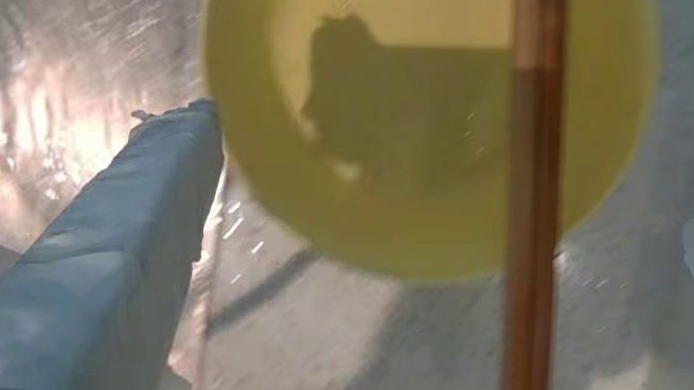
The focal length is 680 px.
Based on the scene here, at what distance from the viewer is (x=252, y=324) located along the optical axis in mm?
248

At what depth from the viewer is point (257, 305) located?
24.7 cm

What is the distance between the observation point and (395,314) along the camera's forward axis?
0.804 feet

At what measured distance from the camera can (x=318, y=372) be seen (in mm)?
249

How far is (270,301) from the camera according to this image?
24.7 centimetres

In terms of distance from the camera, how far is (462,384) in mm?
245

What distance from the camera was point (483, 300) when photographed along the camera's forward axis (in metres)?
0.24

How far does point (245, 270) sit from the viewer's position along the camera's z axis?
0.25 meters
